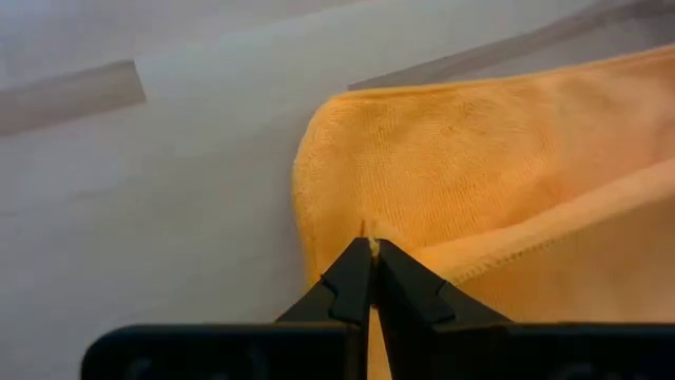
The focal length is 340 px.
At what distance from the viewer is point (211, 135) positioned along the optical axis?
6.56 inches

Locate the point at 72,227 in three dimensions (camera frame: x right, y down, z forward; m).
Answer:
(-0.119, 0.015, 0.150)

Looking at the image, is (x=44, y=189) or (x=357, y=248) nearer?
(x=357, y=248)

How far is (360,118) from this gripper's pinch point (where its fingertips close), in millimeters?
66

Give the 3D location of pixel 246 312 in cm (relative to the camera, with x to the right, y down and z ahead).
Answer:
(-4.4, 5.5, 15.8)

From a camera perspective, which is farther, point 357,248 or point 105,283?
point 105,283

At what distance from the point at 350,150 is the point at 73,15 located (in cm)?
15.1

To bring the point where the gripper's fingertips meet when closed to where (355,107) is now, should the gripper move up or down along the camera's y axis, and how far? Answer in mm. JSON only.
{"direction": "up", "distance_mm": 57}

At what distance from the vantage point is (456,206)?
0.152 meters

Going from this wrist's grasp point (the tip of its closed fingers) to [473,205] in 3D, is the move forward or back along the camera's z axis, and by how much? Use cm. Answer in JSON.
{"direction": "forward", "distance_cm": 4.4}

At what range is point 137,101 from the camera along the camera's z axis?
0.535ft

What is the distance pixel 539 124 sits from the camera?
0.552 ft

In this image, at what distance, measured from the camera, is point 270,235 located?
0.165 metres

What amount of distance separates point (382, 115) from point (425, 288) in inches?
3.89

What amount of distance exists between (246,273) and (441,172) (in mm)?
102

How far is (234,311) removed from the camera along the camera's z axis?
0.515 feet

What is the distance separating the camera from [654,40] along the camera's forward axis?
219 millimetres

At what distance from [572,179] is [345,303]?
153 millimetres

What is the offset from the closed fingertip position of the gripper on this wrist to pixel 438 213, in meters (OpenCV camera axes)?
(0.033, -0.010, 0.041)

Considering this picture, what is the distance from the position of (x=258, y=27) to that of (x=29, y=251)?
148 millimetres

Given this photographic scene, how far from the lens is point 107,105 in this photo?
0.161 metres

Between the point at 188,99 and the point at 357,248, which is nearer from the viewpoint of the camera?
the point at 357,248

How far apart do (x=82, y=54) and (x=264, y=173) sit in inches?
4.08

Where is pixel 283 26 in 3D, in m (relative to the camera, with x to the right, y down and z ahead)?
(-0.030, -0.088, 0.181)

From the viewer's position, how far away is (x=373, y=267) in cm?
8.8
